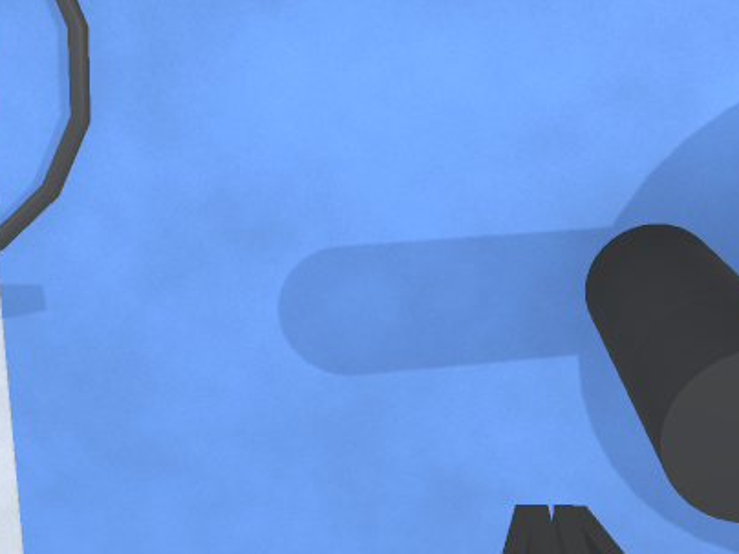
Operator: Estimate how far from the lens the surface at (342, 42) is. Report lengths in centimeters. Round it.
Robot: around 21 cm
Operator: between the cylinder @ (721, 379) and the surface at (200, 101) which is further from camera
Robot: the surface at (200, 101)
Operator: 40 cm — is the surface at (555, 33) closer than that to the camera? Answer yes or no.
Robot: yes
Operator: Compared with the surface at (714, 439), is the surface at (119, 123) closer to the camera? Answer yes or no.
Robot: no
Operator: How far off is the surface at (50, 192) from whoever took this picture? Report lengths in centimeters. Round it.
Robot: around 23 cm
Operator: I'd like the distance from the camera to the surface at (39, 11). Report lengths in centimeters. Round it.
Robot: around 22 cm
Operator: Length of the straight line joining the surface at (714, 439) and the surface at (200, 101)? Report lengths in centimeters. Round it.
Robot: around 15 cm
